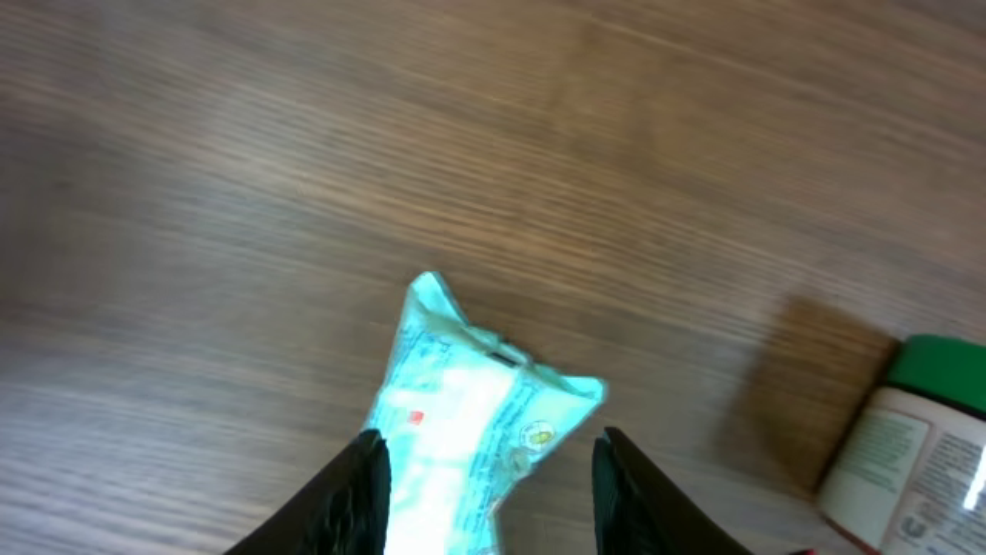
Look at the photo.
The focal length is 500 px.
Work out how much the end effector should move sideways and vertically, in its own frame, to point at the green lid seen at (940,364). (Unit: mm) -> Shift 166 mm to the right and 37 mm down.
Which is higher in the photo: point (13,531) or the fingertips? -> The fingertips are higher in the photo.
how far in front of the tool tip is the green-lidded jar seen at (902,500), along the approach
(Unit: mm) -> Roughly 51 mm.
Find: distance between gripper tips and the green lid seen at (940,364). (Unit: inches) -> 7.4 in, roughly.
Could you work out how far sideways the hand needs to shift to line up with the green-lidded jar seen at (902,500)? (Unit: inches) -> That's 5.6 in to the right.
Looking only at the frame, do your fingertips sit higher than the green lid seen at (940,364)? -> No.
